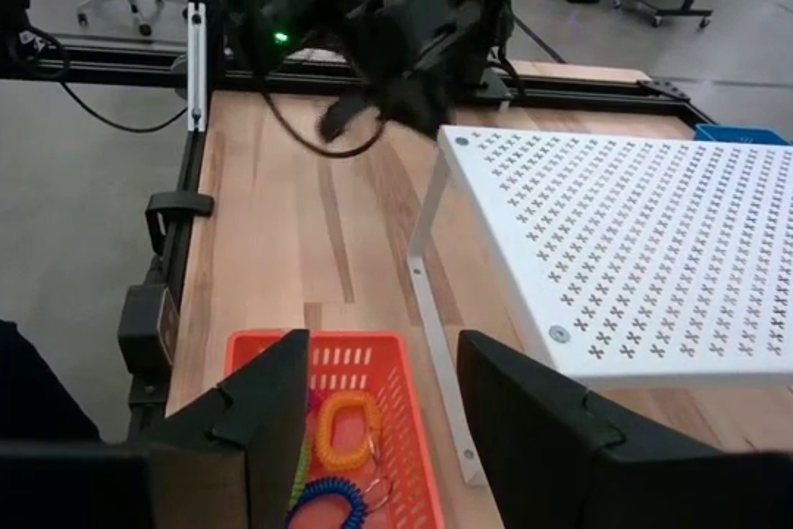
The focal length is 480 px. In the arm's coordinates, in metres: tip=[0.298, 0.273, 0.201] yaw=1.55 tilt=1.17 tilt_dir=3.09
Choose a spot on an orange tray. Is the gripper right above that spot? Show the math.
Orange tray: at (361, 426)
Where the gripper would land: below the picture
Gap right in the picture ≈ 0.022 m
Gap up in the picture ≈ 0.089 m
Picture right, in the arm's axes = (cos(yaw), sin(yaw)) = (cos(1.55), sin(1.55)) = (0.021, 1.000)
Picture up, in the arm's axes = (-sin(yaw), cos(yaw)) = (-1.000, 0.021)
Move = gap right · picture right + gap up · picture up = 0.022 · (0.021, 1.000) + 0.089 · (-1.000, 0.021) = (-0.089, 0.024) m
Target = tip + move = (0.298, 0.273) + (-0.089, 0.024) = (0.209, 0.297) m
Length of the move = √((-0.089)² + 0.024²) = 0.092 m
Lined up (within 0.02 m)? 0.092 ≥ 0.02, so no
